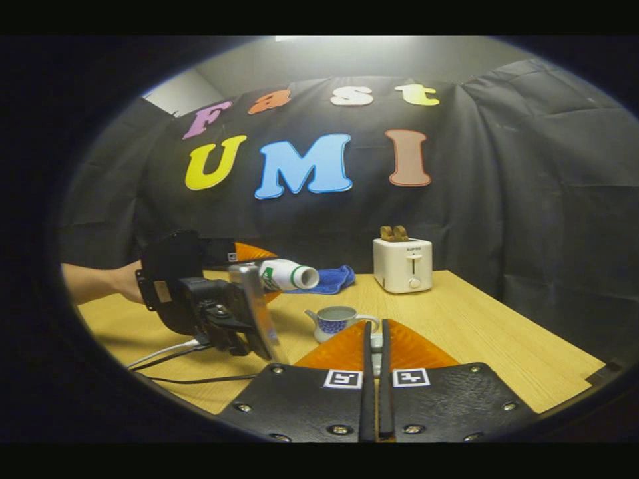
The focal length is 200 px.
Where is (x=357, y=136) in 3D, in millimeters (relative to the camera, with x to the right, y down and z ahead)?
(122, -465, 677)

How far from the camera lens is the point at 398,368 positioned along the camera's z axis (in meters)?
0.066

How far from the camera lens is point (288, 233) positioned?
30.66 inches

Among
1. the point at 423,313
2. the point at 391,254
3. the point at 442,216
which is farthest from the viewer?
the point at 442,216

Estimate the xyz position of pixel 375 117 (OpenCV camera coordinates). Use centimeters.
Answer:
(18.7, -58.2, 65.2)

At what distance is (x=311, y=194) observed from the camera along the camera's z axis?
2.439ft

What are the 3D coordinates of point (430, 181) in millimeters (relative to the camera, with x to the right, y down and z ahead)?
(395, -258, 636)

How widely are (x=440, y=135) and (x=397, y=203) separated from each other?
407mm

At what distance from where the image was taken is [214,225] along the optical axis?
85.9cm

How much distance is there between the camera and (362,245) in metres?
0.720

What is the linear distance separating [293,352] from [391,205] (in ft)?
2.014

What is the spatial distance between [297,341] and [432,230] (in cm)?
62.2

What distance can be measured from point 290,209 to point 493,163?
0.818 metres

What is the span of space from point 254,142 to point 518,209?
1.114m

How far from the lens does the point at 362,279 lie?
673 millimetres

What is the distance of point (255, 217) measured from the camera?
0.814m

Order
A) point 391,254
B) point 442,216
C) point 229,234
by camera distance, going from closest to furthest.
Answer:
point 391,254 → point 442,216 → point 229,234

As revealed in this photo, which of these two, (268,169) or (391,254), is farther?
(268,169)

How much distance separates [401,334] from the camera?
0.333 ft

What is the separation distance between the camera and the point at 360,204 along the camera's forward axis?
2.314 feet

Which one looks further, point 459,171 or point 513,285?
point 459,171

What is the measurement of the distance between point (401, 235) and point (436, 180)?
12.48 inches

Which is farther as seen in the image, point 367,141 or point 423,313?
point 367,141
